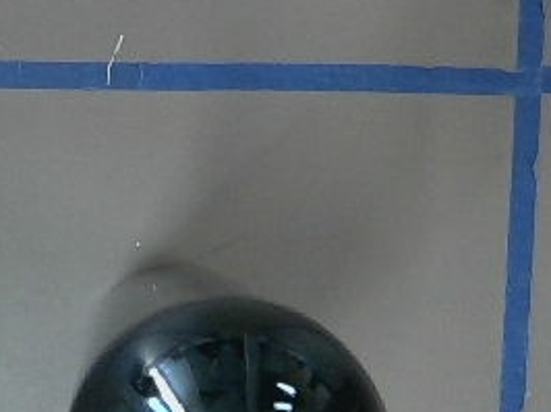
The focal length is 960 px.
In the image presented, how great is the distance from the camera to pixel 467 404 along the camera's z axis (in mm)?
372

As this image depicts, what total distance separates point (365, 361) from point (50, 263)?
0.123m

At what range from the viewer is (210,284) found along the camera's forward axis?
1.164ft

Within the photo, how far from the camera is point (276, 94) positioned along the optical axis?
0.358 metres

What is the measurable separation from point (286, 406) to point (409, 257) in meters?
0.175

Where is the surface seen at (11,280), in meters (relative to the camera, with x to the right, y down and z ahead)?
(-0.097, 0.027, 0.343)

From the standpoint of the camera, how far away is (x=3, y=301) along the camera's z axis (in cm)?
34.3

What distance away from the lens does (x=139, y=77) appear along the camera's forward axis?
35.0 centimetres

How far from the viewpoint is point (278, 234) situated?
14.13 inches

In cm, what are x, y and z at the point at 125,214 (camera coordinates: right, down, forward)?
(-5.5, 0.3, 35.0)

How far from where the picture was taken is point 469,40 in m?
0.369

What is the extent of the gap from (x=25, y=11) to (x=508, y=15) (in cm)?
17.6

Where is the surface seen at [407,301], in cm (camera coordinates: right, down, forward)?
(4.9, 3.6, 36.7)

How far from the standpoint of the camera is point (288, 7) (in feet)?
1.174

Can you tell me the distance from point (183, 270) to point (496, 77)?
13.5cm

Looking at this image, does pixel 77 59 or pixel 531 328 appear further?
pixel 531 328

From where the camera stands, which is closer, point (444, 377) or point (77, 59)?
point (77, 59)

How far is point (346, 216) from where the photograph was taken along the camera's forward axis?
36.3 cm

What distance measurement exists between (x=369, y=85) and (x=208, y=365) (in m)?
0.185

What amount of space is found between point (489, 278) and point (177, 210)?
120 mm
